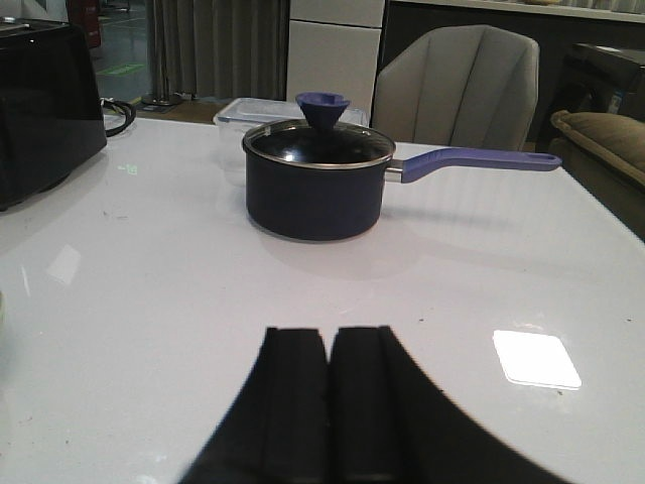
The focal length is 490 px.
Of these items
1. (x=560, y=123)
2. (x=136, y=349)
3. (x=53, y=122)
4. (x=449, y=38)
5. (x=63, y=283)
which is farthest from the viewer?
(x=560, y=123)

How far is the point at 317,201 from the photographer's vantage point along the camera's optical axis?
1.700 feet

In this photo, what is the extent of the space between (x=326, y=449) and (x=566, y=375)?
1.214ft

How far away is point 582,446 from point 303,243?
1.022 ft

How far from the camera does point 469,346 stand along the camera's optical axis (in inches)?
15.96

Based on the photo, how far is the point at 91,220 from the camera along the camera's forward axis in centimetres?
55.0

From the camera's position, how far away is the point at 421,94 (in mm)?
1556

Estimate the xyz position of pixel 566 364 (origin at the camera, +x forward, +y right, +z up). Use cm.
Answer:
(39.6, 19.6, -10.6)

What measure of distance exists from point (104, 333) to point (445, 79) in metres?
1.383

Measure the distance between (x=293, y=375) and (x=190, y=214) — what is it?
1.672 feet

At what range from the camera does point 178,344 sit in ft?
1.249

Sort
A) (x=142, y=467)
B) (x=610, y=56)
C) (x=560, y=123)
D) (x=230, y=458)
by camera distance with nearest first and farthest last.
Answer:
(x=230, y=458) < (x=142, y=467) < (x=560, y=123) < (x=610, y=56)

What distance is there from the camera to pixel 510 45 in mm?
1431

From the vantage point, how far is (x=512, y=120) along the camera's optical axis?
136.7 centimetres

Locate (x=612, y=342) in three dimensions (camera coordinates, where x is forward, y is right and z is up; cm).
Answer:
(42.7, 25.0, -9.5)

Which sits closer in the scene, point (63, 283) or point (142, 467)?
point (142, 467)

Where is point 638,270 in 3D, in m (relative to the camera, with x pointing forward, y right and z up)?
(0.547, 0.349, -0.044)

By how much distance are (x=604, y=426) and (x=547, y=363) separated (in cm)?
6.3

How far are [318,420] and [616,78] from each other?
204.7 centimetres

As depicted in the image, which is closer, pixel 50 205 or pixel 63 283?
pixel 63 283

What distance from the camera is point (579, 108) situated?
192.8cm

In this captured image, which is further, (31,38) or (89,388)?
(31,38)

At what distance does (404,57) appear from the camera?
59.42 inches
